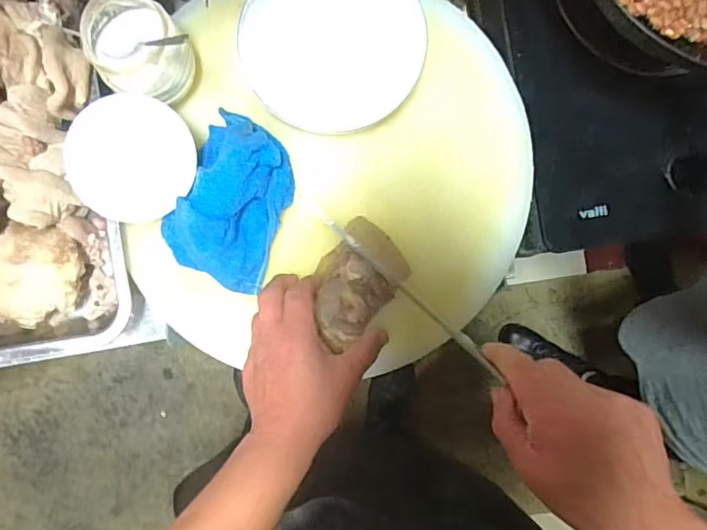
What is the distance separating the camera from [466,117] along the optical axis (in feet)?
1.727

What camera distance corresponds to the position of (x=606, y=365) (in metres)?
1.241

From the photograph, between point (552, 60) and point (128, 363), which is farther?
point (128, 363)

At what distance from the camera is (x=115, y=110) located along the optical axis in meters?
0.460

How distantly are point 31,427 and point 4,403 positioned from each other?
0.288 ft

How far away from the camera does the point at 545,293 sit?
1.329 m

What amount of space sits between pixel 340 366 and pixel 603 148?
1.326 ft

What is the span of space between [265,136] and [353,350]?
217 mm

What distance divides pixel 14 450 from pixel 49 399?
165 mm

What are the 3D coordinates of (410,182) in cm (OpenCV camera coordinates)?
(5.6, -8.1, 53.1)

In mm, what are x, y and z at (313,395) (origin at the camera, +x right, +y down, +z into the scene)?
(-32, 102, 415)

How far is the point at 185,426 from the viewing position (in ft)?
4.244

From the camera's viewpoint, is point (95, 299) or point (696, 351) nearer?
point (95, 299)

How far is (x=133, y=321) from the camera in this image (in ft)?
1.758

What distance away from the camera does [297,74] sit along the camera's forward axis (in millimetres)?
521

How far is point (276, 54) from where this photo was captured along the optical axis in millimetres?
513

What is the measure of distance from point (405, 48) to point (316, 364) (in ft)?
1.039

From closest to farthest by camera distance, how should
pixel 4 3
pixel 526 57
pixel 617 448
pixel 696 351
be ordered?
pixel 617 448 < pixel 4 3 < pixel 526 57 < pixel 696 351

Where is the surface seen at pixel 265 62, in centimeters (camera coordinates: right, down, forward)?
(-8.5, -19.4, 51.2)

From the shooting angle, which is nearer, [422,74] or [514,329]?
[422,74]

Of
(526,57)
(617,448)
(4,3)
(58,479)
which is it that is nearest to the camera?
(617,448)

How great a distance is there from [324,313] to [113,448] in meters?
1.082

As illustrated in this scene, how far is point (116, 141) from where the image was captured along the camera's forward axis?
0.466 m
